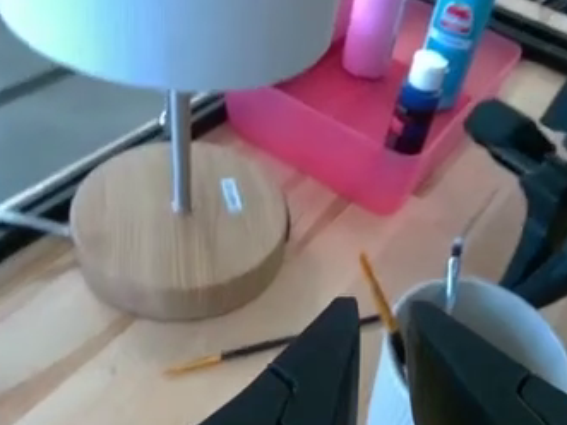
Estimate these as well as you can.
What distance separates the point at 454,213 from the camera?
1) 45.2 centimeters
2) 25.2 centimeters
1) 45.2 centimeters
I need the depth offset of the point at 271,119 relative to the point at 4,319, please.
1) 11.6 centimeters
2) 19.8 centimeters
1) 11.6 centimeters
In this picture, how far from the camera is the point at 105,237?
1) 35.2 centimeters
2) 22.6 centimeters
1) 35.2 centimeters
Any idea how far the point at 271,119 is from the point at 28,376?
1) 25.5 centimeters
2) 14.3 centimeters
1) 25.5 centimeters
